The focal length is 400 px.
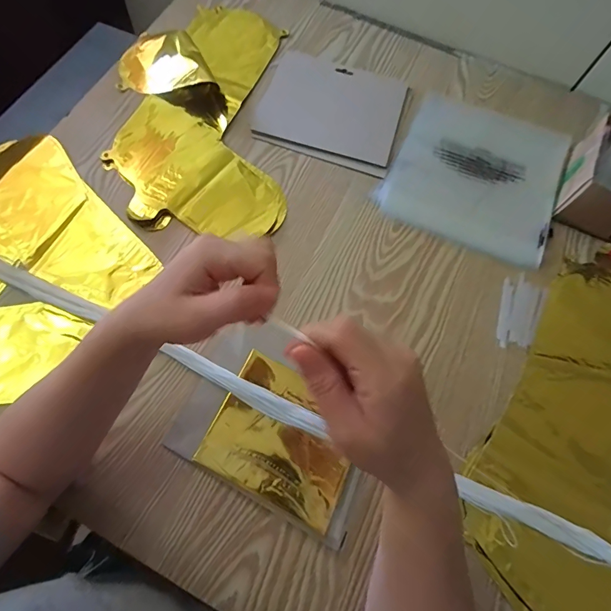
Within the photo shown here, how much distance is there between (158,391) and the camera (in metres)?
0.407

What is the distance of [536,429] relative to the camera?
1.416ft

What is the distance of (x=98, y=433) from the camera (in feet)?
1.026

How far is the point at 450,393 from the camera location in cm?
44.2

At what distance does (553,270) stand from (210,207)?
0.432 metres

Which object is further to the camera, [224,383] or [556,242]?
[556,242]

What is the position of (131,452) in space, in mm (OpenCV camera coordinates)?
(-174, 145, 384)

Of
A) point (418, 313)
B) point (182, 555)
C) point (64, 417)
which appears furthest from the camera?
point (418, 313)

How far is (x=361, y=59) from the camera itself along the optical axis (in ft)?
2.042

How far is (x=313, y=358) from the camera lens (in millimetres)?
208

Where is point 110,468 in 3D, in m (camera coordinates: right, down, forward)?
(-0.191, 0.158, 0.376)

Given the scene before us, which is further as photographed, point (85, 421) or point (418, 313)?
point (418, 313)

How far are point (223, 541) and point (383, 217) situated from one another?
402 mm

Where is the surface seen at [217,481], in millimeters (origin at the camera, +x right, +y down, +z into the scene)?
(-86, 169, 382)

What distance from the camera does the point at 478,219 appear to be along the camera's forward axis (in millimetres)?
524

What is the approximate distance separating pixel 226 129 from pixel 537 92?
1.586 feet

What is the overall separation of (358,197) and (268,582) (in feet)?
1.416

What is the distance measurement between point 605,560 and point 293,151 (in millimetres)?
544

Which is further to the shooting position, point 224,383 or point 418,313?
point 418,313

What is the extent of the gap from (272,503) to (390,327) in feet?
0.728

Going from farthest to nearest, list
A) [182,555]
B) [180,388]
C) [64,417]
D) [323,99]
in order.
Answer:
1. [323,99]
2. [180,388]
3. [182,555]
4. [64,417]

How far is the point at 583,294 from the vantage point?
50.4 centimetres

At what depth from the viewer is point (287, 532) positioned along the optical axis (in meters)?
0.375
